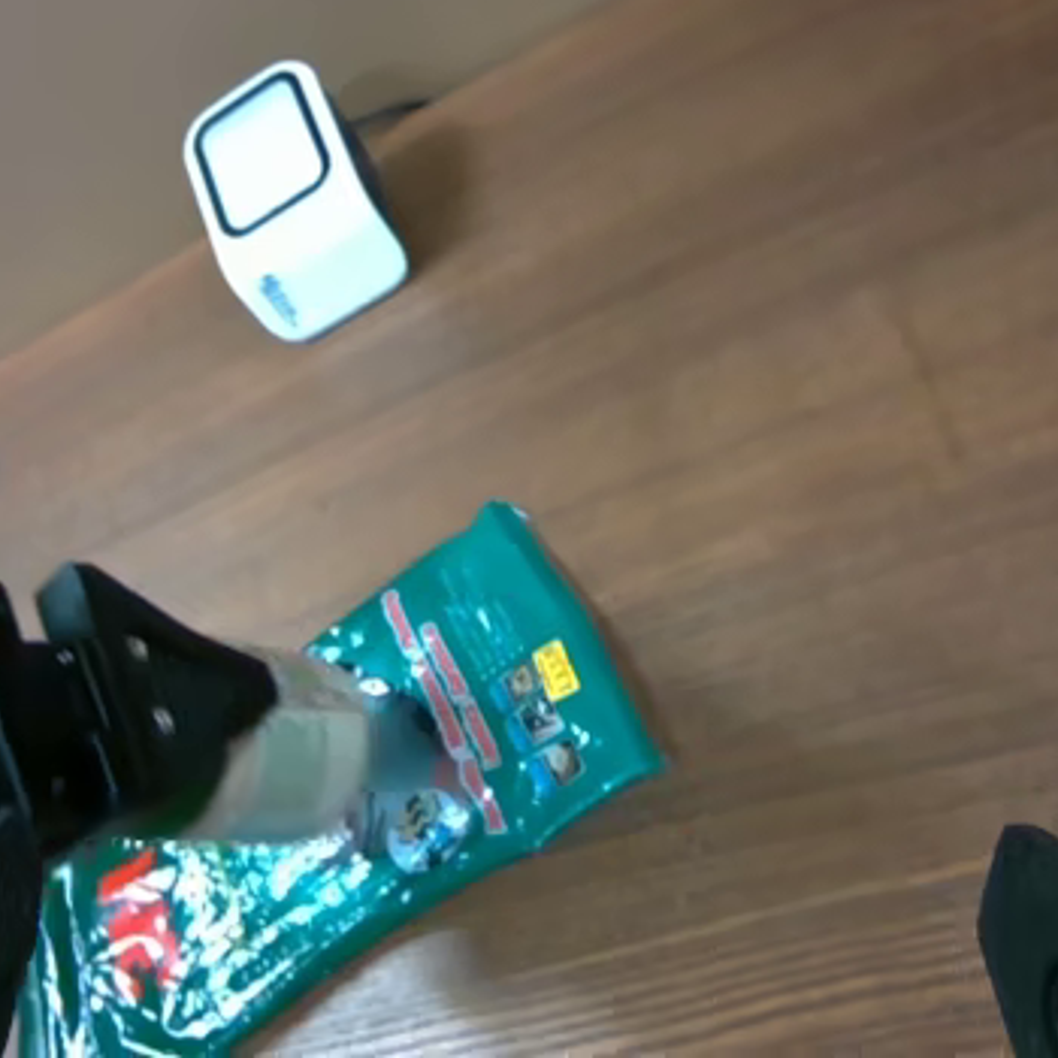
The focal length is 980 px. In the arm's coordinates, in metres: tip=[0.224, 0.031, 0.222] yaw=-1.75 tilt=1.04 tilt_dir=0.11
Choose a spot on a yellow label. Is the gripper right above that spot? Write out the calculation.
Yellow label: at (551, 660)
Spot straight below the gripper: (874, 1026)
Gap right in the picture ≈ -0.089 m
Gap up in the picture ≈ 0.120 m
Picture right, in the arm's axes = (cos(yaw), sin(yaw)) = (cos(-1.75), sin(-1.75)) = (-0.178, -0.984)
Picture up, in the arm's axes = (-sin(yaw), cos(yaw)) = (0.984, -0.178)
Move = gap right × picture right + gap up × picture up = -0.089 × (-0.178, -0.984) + 0.120 × (0.984, -0.178) = (0.134, 0.066) m
Target = tip + move = (0.224, 0.031) + (0.134, 0.066) = (0.358, 0.097) m
Length of the move = √(0.134² + 0.066²) = 0.149 m
Lined up (within 0.02 m)? 0.149 ≥ 0.02, so no
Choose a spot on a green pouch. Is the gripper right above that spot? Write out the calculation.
Green pouch: at (194, 926)
Spot straight below the gripper: (874, 1026)
Gap right in the picture ≈ -0.246 m
Gap up in the picture ≈ 0.040 m
Picture right, in the arm's axes = (cos(yaw), sin(yaw)) = (cos(-1.75), sin(-1.75)) = (-0.178, -0.984)
Picture up, in the arm's axes = (-sin(yaw), cos(yaw)) = (0.984, -0.178)
Move = gap right × picture right + gap up × picture up = -0.246 × (-0.178, -0.984) + 0.040 × (0.984, -0.178) = (0.083, 0.235) m
Target = tip + move = (0.224, 0.031) + (0.083, 0.235) = (0.307, 0.266) m
Length of the move = √(0.083² + 0.235²) = 0.249 m
Lined up (within 0.02 m)? 0.249 ≥ 0.02, so no
